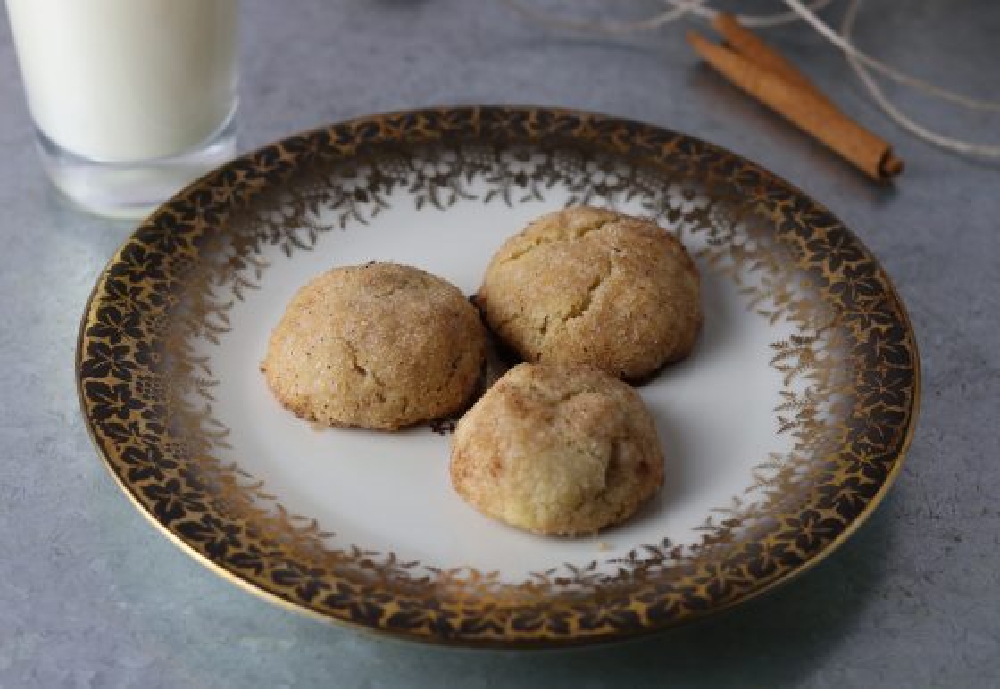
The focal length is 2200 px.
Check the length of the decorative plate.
19.2 cm

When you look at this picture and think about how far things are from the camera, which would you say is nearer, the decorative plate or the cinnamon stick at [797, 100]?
the decorative plate

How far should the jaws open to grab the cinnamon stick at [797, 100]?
1.2 cm

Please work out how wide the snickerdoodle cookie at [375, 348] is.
5.0 cm

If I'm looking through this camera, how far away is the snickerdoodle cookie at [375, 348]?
49.6 cm

